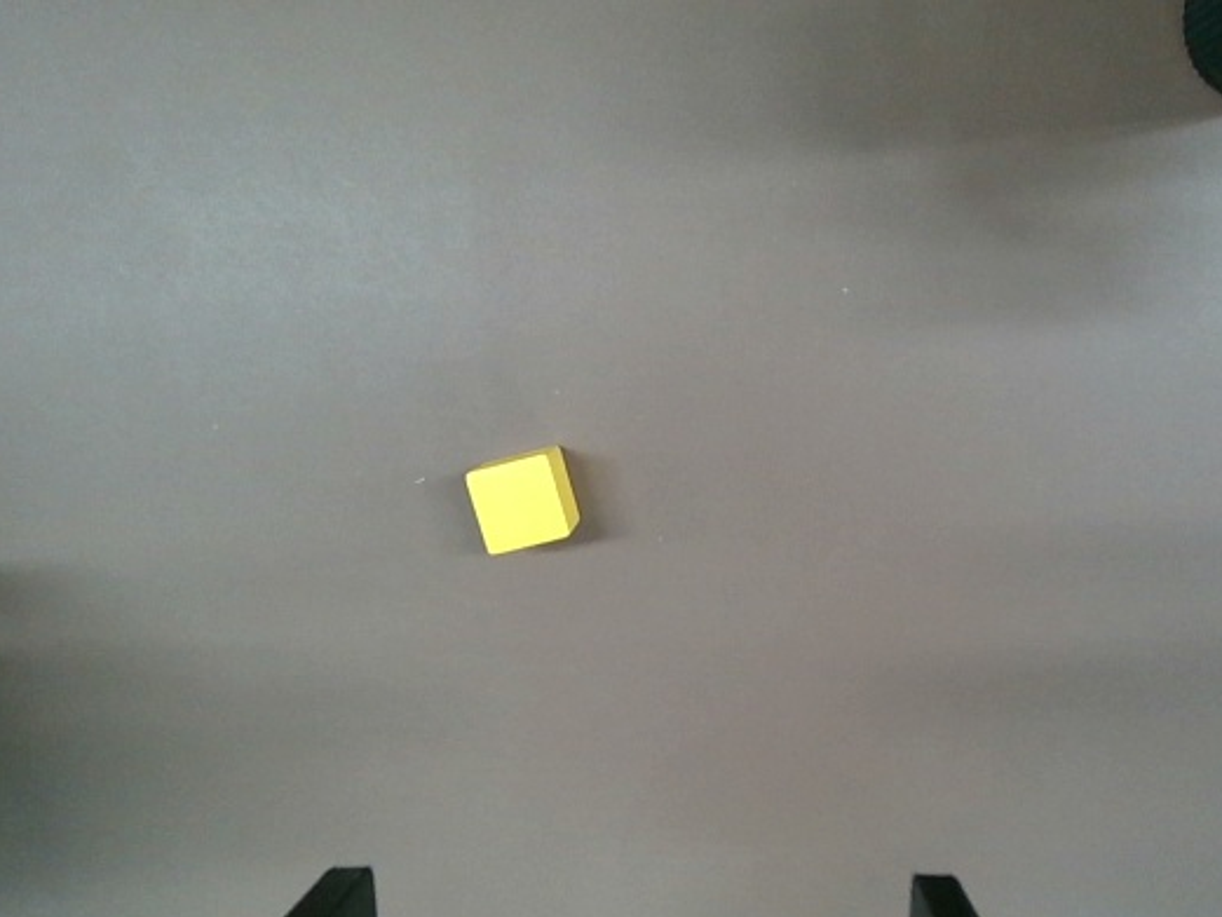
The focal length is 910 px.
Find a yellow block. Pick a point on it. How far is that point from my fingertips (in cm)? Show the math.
Where the fingertips would meet: at (652, 896), depth ≈ 16.4 cm
Yellow block: at (521, 493), depth ≈ 51.3 cm
Ahead = object depth − fingertip depth = 51.3 − 16.4 = 34.9 cm
Right of the fingertips ≈ -9.7 cm
Down from the fingertips ≈ -10.1 cm
Straight-line distance = √(ahead² + right² + down²) = √(34.9² + (-9.7)² + (-10.1)²) = 37.6 cm
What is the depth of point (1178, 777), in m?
0.60
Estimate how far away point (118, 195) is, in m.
0.53
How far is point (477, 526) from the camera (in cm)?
57.2
